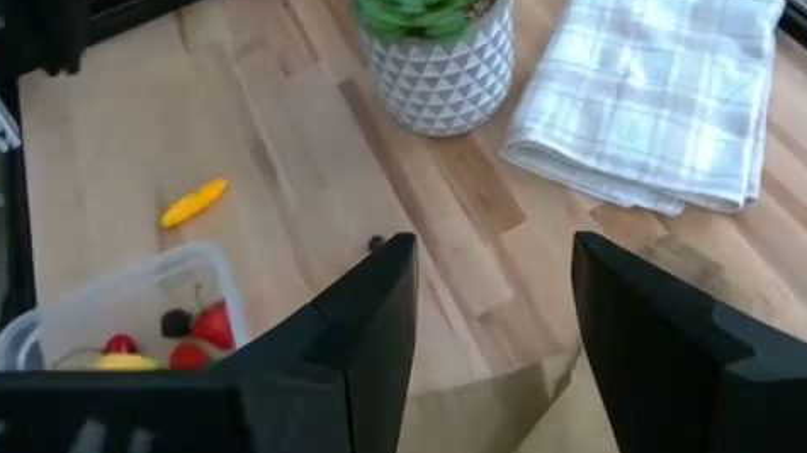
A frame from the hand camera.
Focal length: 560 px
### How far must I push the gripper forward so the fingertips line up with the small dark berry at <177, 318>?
0.257 meters

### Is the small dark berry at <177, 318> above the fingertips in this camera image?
no

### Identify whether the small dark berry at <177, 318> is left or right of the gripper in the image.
left

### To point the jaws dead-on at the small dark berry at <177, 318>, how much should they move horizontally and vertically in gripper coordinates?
left: 0.222 meters, down: 0.207 meters

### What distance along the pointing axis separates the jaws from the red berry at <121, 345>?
0.249 meters

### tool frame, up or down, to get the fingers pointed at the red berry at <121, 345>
down

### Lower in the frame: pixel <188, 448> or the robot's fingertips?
pixel <188, 448>

